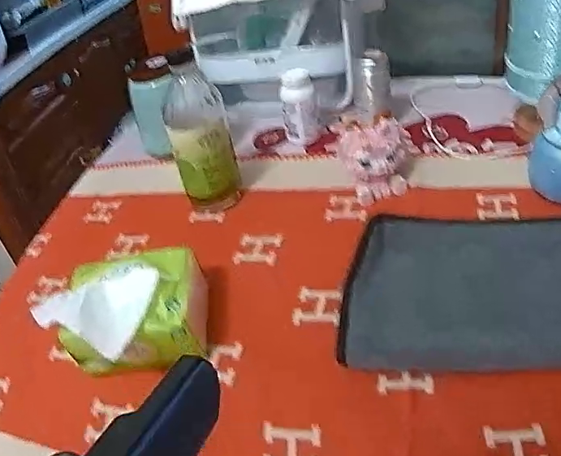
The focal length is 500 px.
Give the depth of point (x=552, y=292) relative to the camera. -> approximately 40.6 cm
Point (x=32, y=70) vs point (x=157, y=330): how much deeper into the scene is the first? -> approximately 107.0 cm
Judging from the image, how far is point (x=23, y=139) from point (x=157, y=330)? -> approximately 135.0 cm
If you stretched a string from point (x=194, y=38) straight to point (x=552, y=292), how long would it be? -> approximately 62.3 cm
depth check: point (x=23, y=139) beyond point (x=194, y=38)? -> yes
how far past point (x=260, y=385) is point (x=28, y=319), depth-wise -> approximately 12.2 cm
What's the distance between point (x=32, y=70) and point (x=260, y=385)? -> approximately 150.7 cm
